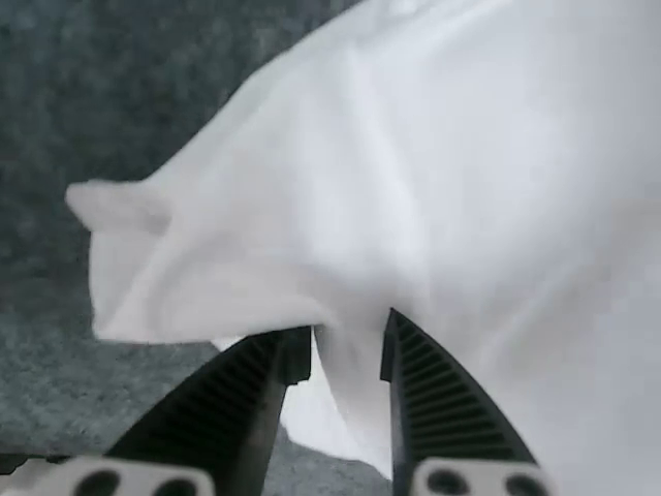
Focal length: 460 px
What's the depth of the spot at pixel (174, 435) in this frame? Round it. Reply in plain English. Measured from the camera, the spot at pixel (174, 435) is 8 centimeters away.
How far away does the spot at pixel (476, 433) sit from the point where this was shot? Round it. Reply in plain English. The estimated depth of the spot at pixel (476, 433) from the camera is 9 centimeters.
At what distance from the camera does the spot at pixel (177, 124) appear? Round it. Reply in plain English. The spot at pixel (177, 124) appears at a camera distance of 10 centimeters.
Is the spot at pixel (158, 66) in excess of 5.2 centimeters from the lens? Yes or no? Yes.
